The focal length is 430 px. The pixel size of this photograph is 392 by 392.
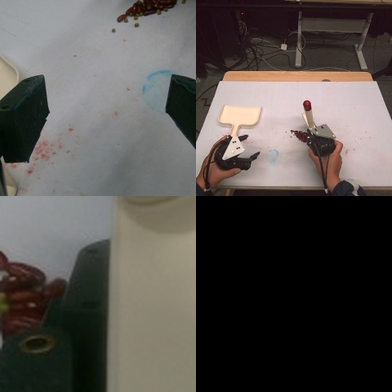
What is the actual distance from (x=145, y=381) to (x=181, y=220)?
0.036 meters

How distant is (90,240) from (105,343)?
11.3cm

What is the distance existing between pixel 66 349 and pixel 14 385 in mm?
11

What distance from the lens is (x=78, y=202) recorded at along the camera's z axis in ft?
0.666

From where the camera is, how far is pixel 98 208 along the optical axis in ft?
0.660

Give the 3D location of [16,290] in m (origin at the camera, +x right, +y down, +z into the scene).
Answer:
(-0.031, -0.002, 0.170)

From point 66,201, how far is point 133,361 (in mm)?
141

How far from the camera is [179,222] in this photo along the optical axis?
91 millimetres

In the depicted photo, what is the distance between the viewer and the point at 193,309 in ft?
0.264

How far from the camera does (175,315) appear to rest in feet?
0.264

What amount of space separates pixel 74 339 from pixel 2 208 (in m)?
0.131

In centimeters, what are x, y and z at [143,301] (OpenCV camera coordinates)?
(0.9, 0.1, 8.3)

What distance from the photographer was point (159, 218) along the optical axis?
92 mm

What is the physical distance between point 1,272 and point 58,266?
0.075 ft

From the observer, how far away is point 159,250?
3.51 inches

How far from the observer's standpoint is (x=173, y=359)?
0.248 feet

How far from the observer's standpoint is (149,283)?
8.5cm

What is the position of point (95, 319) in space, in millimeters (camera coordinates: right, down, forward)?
(0, 5, 82)
